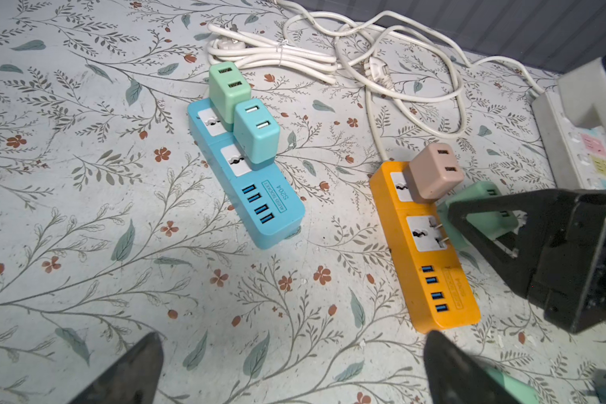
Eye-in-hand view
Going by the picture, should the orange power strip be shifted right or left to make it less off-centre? Left.
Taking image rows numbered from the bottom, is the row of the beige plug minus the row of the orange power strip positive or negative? Positive.
